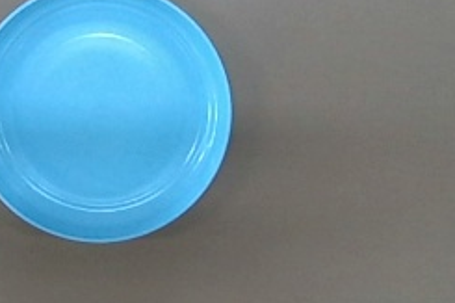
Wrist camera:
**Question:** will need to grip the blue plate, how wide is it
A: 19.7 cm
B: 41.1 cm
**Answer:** A: 19.7 cm

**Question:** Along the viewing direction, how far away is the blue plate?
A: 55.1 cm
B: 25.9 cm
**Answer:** A: 55.1 cm

